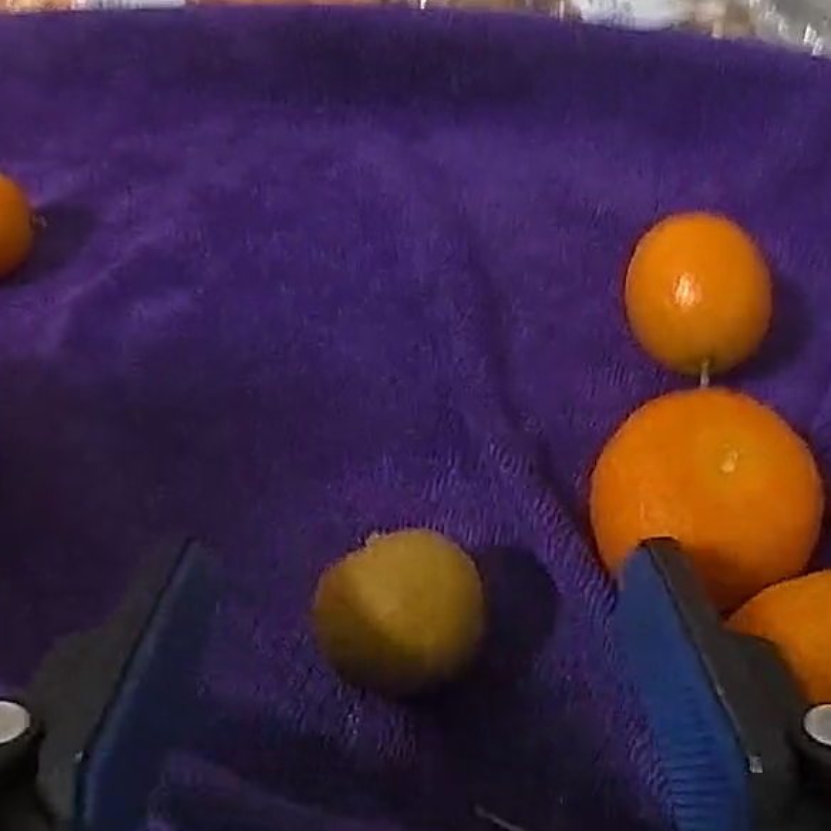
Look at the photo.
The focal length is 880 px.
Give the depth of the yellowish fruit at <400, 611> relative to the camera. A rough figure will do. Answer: ~5 in
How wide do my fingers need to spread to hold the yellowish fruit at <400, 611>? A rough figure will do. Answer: ~1 in
